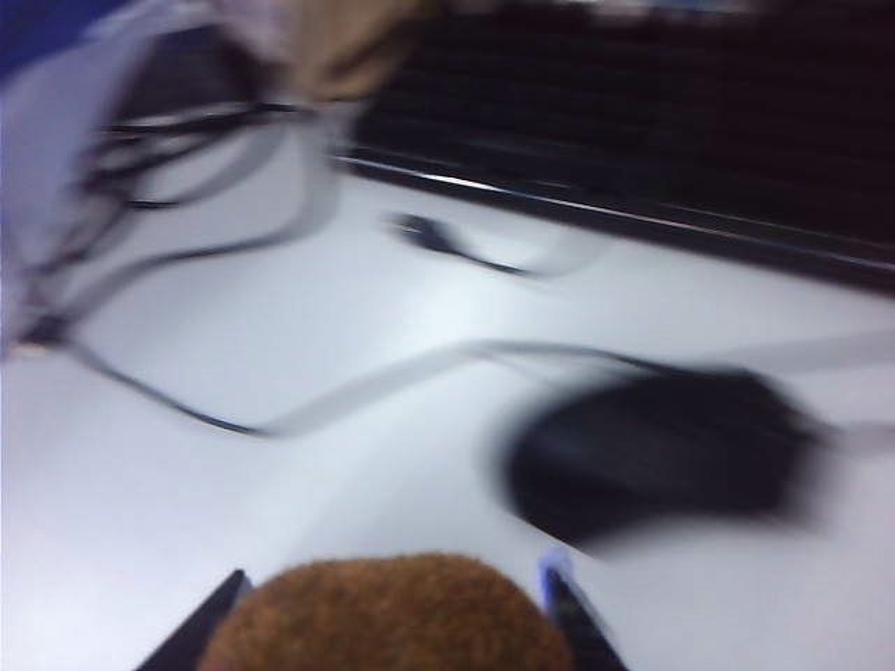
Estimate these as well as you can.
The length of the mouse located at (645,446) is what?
approximately 111 millimeters
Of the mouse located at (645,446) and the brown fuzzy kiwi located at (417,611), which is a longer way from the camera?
the mouse
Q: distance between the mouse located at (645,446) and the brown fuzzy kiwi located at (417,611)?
approximately 163 millimeters
